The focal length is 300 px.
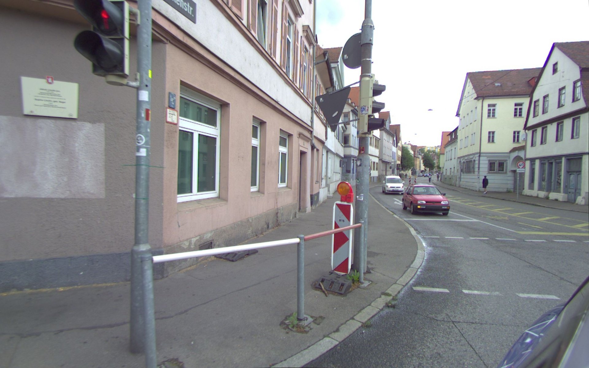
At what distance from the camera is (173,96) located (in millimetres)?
4282

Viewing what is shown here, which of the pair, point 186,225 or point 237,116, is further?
point 237,116

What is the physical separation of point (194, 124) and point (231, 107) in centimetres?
107

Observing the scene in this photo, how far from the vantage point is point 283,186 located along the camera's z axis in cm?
1044

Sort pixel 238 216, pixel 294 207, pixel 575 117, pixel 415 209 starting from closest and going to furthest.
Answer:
pixel 238 216, pixel 294 207, pixel 415 209, pixel 575 117

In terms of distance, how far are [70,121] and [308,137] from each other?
9.88 m

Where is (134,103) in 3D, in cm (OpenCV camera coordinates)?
(-204, -97, 398)

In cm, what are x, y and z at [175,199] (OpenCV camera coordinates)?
(-182, 29, 481)

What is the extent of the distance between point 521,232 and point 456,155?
46.2 m

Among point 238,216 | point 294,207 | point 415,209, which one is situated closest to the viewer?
point 238,216

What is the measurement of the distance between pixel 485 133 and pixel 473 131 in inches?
146

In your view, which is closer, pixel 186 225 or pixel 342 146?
pixel 186 225

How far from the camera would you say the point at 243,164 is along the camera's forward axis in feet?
22.0

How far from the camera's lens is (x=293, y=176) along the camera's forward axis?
1100 cm

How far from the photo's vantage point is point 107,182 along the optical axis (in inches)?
152

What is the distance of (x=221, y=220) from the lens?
5807 millimetres

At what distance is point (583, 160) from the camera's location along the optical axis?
22.8 m

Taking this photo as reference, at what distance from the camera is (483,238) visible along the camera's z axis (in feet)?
27.8

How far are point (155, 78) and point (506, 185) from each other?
42.2 metres

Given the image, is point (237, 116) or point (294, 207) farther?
point (294, 207)

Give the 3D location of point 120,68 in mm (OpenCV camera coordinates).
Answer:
(-1309, -832, 2342)

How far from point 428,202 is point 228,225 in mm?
11280

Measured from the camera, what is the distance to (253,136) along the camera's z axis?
7.72 metres
